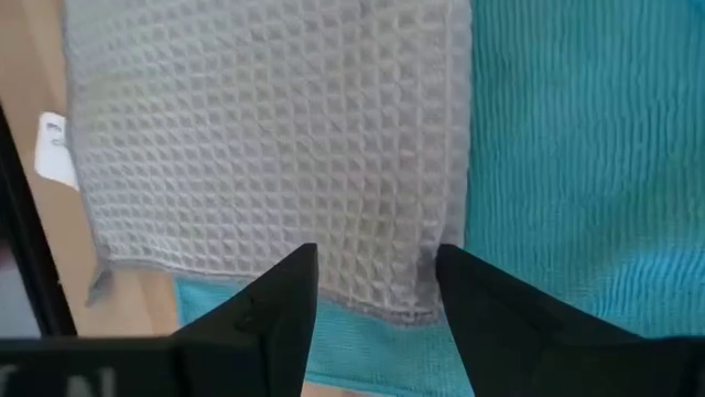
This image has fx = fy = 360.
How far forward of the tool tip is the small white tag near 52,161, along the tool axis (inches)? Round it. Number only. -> 4
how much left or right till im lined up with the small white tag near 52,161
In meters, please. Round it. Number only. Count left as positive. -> +0.17
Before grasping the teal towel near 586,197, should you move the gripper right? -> yep
